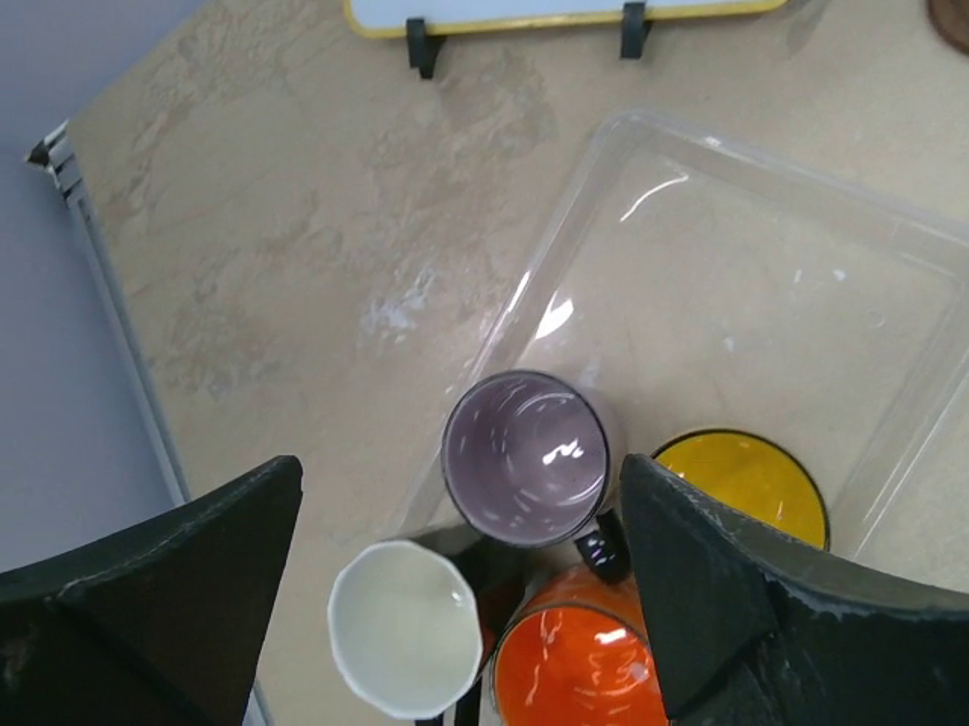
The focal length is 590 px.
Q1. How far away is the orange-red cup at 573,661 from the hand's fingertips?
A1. The orange-red cup at 573,661 is 9.9 in away.

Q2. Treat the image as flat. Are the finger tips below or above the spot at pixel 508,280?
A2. The finger tips appear below the spot at pixel 508,280 in the image.

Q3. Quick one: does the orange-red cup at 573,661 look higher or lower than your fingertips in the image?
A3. In the image, the orange-red cup at 573,661 appears lower than the fingertips.

